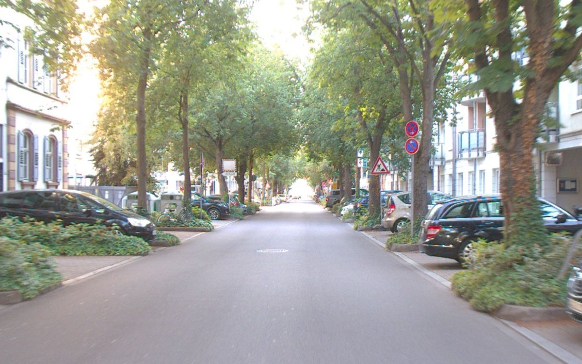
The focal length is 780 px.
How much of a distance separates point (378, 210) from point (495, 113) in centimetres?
2285

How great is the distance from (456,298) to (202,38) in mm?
17724

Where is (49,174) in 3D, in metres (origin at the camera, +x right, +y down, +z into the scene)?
(-10.13, -0.28, 33.33)

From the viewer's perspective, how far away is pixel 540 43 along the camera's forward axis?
10.4m

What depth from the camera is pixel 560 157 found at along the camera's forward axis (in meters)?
28.9

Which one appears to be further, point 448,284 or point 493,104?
point 448,284

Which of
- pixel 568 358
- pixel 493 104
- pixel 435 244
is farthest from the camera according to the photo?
pixel 435 244

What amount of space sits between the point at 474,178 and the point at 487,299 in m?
31.7

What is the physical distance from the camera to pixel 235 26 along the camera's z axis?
22509 mm

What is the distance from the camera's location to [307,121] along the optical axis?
1822 inches

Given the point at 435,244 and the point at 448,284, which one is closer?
the point at 448,284

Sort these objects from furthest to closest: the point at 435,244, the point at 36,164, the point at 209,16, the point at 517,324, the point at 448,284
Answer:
the point at 36,164 → the point at 209,16 → the point at 435,244 → the point at 448,284 → the point at 517,324

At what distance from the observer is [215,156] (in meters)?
55.4

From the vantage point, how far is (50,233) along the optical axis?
19838 mm

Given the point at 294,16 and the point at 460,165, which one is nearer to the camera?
the point at 294,16

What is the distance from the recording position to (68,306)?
1107cm

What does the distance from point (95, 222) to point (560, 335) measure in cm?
1558

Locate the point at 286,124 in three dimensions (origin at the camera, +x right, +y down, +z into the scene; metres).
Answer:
(-0.27, -3.61, 51.43)

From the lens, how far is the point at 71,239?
20.1 metres

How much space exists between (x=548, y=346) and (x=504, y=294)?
1973mm

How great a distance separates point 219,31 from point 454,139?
27.0 meters

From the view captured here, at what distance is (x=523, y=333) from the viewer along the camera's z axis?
861cm

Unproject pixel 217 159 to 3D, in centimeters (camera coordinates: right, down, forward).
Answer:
(-480, -136, 5125)
